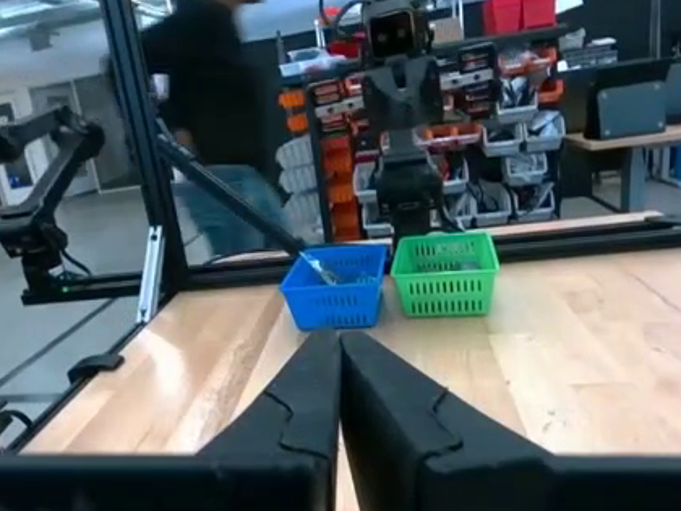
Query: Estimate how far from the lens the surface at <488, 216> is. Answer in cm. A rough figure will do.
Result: around 225 cm
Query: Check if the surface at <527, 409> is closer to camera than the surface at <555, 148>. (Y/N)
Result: Y
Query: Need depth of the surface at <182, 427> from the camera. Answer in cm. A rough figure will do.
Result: around 44 cm
